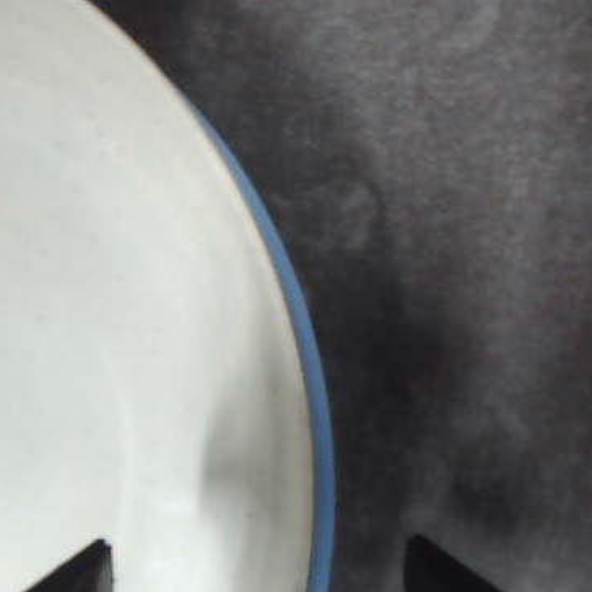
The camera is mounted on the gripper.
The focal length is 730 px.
**gap between jaw tips and the white plate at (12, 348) in m? No need to be exact.**
My estimate: 0.08 m.

